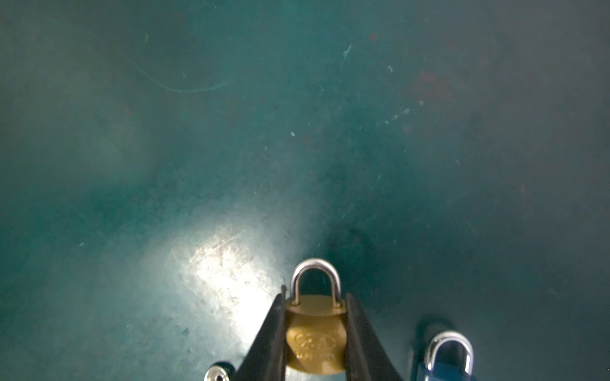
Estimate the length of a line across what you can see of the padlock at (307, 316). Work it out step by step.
Actual size: about 2.1 cm
Endpoints: (286, 316), (346, 316)
Size in the image = 346 - 286 = 60 px
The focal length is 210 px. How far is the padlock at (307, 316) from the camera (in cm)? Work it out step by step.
Distance = focal length * actual size / size in the image = 210 * 2.1 / 60 = 7.3 cm
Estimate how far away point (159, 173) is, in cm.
11.1
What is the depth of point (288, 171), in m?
0.107
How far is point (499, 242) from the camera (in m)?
0.102
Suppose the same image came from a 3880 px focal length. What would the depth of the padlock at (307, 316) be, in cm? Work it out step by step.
Distance = focal length * actual size / size in the image = 3880 * 2.1 / 60 = 135.8 cm
